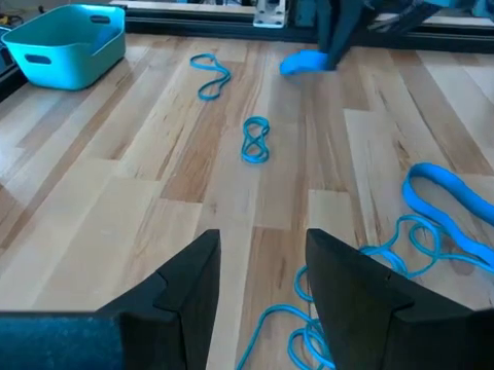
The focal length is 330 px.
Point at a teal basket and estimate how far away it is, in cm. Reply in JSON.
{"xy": [68, 50], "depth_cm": 37.4}
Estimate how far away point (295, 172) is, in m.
0.31
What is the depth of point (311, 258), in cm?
9.9
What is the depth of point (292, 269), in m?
0.23
